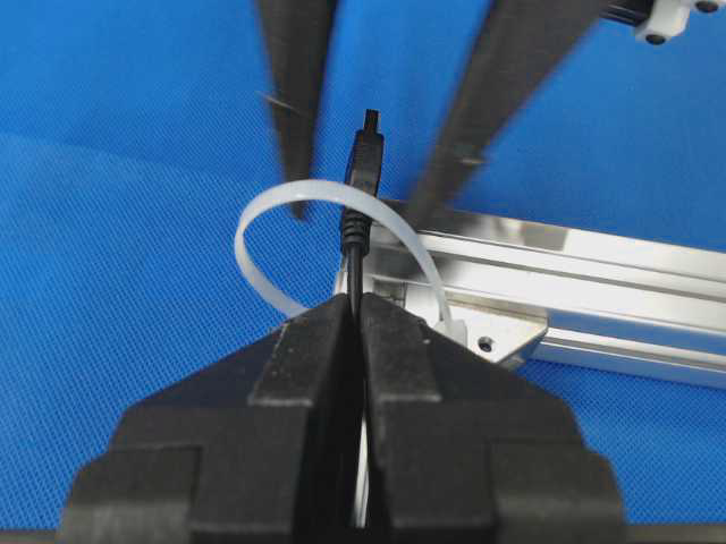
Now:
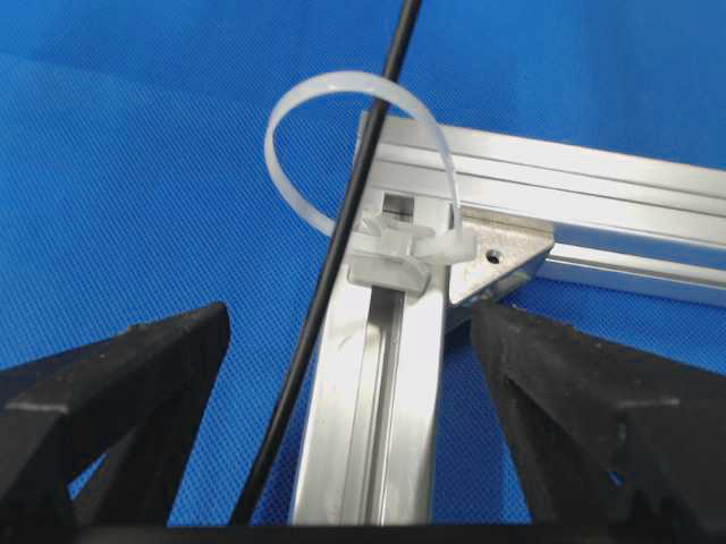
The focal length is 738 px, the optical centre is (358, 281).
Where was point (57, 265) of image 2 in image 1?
[41, 350]
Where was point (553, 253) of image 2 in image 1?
[548, 336]
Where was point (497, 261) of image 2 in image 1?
[489, 348]
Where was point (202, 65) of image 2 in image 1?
[194, 139]
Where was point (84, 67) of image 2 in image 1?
[75, 142]
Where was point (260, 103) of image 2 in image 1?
[251, 178]
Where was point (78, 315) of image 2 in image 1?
[62, 403]
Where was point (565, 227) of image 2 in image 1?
[557, 312]
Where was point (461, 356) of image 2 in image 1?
hidden
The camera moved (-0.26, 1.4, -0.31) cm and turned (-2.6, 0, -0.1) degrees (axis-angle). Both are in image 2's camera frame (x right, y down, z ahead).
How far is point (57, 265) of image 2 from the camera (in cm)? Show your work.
Same point in image 1: (41, 350)
Lens distortion: small
Without the rotation = (41, 350) rotated by (2.6, 0, 0.1) degrees = (42, 316)
Shift in y = 316 - 265 = 51 px
Pixels from centre = 316 - 281 = 35 px
Depth = (focal length * move down - pixels from centre * move ahead) / shift = (738 * 1.4 - 35 * (-0.31)) / 51 = (1033.2 - (-10.85)) / 51 = 1044.05 / 51 = 20.5 cm
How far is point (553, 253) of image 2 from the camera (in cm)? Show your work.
Same point in image 1: (548, 336)
Lens distortion: small
Without the rotation = (548, 336) rotated by (2.6, 0, 0.1) degrees = (547, 303)
Shift in y = 303 - 253 = 50 px
Pixels from centre = 303 - 281 = 22 px
Depth = (focal length * move down - pixels from centre * move ahead) / shift = (738 * 1.4 - 22 * (-0.31)) / 50 = (1033.2 - (-6.82)) / 50 = 1040.02 / 50 = 20.8 cm
